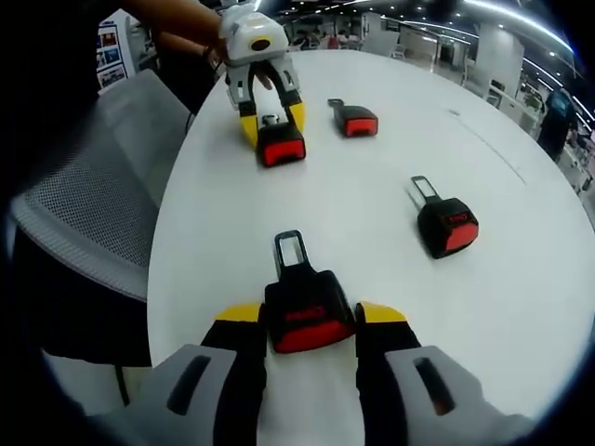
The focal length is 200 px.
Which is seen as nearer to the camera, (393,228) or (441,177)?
(393,228)

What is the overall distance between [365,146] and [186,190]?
0.243 m

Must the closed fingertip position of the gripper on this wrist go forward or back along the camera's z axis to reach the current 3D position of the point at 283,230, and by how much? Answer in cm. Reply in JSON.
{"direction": "forward", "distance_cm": 4.4}

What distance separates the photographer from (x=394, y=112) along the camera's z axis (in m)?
0.322

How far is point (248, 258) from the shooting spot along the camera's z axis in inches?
6.10

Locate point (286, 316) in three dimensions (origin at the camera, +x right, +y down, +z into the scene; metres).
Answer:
(-0.009, 0.056, 0.105)

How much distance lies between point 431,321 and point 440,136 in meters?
0.320

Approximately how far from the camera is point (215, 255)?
159mm

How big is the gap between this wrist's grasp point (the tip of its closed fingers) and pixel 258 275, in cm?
4.7

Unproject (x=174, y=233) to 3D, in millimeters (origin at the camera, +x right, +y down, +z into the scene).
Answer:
(-136, 14, 176)

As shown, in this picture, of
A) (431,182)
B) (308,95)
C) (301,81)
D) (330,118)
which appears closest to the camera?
(431,182)

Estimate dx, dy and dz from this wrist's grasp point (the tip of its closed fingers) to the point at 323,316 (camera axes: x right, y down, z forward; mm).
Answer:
(7, -7, -23)

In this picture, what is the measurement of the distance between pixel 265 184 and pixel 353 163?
4.17 inches

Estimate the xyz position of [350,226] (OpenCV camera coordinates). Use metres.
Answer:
(0.042, 0.005, 0.168)

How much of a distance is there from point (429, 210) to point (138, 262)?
296 mm

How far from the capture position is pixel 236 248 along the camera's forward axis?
0.162 m

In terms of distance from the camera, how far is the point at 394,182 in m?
0.198

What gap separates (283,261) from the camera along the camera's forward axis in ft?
0.481

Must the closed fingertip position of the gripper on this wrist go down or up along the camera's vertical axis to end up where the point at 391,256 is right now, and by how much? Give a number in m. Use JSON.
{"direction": "up", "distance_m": 0.032}

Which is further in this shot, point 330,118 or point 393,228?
point 330,118

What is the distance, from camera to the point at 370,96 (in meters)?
0.378

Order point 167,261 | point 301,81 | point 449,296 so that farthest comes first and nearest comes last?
1. point 301,81
2. point 167,261
3. point 449,296

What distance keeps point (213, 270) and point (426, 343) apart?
6.97 inches

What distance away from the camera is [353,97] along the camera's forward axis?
37.4 centimetres

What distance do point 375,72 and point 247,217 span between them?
2.394ft

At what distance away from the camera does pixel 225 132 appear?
306 millimetres

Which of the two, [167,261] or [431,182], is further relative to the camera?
[431,182]
